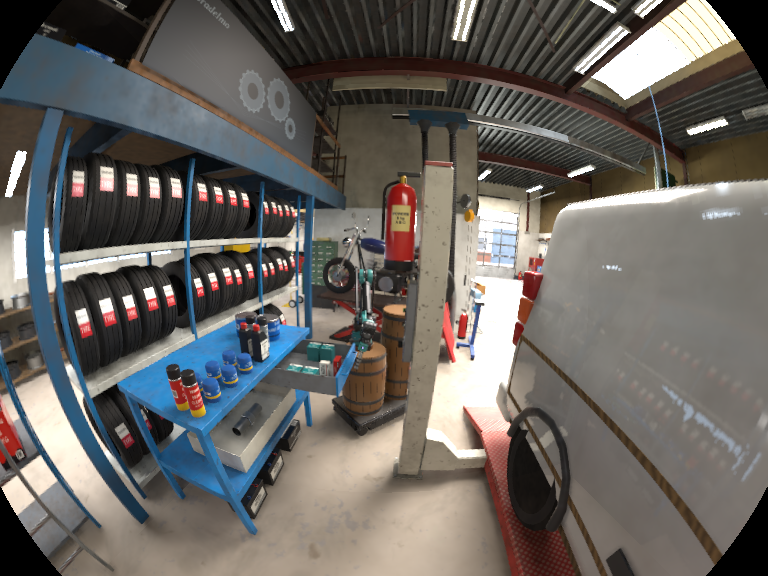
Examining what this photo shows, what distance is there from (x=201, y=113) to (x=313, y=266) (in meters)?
4.572

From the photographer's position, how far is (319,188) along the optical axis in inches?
152.80

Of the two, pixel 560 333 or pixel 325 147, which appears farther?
pixel 325 147

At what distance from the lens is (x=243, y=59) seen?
137.0 centimetres

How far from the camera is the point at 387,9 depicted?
88.37 inches

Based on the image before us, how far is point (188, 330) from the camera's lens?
68.44 inches

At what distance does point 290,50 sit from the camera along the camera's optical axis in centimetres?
313.8

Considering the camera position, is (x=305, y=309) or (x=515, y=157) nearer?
(x=305, y=309)

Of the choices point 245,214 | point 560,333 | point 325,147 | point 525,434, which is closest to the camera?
point 560,333

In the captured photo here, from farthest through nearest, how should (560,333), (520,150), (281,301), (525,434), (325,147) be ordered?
(520,150) → (281,301) → (325,147) → (525,434) → (560,333)

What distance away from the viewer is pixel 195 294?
1668 mm

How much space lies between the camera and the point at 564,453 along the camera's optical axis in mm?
731

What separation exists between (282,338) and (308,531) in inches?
51.36

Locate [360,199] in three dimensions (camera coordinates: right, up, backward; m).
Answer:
(-0.554, 2.088, -5.889)

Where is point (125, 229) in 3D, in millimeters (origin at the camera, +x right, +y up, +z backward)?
(-1555, 352, -985)

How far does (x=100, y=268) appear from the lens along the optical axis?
8.551 feet

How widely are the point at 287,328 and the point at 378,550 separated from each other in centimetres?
165.8

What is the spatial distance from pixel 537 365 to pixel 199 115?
2617 mm

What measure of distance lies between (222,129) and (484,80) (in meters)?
4.390

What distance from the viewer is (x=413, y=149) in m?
5.554

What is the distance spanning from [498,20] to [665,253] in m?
4.154

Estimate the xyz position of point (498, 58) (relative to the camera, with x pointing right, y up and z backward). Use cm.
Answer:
(206.9, 414.8, -307.8)

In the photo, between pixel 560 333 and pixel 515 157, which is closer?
pixel 560 333
